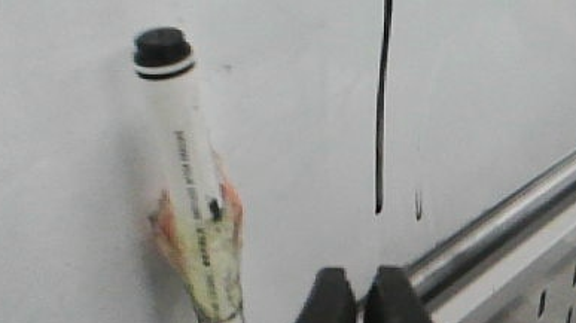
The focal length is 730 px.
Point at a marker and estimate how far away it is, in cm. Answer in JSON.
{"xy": [206, 244], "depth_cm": 21.6}
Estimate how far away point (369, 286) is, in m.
0.10
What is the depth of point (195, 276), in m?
0.22
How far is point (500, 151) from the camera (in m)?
0.36
